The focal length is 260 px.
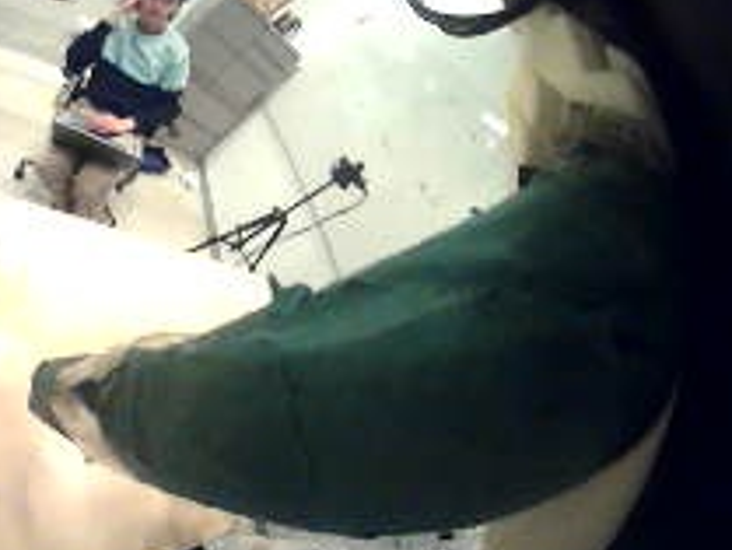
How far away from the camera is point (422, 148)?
4.668 ft

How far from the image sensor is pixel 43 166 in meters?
0.343

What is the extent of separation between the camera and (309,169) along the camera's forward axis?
1649 millimetres

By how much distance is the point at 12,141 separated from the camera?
1.276 feet

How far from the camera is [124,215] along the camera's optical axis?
1070mm

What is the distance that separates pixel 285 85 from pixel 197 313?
213.0cm

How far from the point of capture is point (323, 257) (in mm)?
1516

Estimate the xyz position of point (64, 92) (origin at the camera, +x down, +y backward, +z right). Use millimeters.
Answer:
(-1461, -752, -1871)

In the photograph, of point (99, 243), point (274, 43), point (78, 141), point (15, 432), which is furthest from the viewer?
point (274, 43)

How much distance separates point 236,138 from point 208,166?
390 mm

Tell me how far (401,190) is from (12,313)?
1.559 meters

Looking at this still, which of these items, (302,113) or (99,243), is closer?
(99,243)

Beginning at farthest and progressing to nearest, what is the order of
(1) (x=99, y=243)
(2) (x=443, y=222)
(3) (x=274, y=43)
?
(3) (x=274, y=43)
(2) (x=443, y=222)
(1) (x=99, y=243)

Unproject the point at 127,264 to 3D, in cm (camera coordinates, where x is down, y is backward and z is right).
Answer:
(-2.7, -42.1, -52.0)

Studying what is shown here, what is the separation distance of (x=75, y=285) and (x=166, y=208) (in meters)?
1.559

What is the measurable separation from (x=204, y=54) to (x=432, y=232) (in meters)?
1.914

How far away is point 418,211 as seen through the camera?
138.8cm

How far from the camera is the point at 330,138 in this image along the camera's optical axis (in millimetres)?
1643

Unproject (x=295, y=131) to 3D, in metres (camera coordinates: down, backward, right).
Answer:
(-1.035, -1.751, -0.406)

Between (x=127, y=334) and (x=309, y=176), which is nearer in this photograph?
(x=127, y=334)

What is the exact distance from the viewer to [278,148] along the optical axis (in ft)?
5.830

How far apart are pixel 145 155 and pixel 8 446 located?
6.810 feet

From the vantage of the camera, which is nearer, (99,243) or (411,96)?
(99,243)
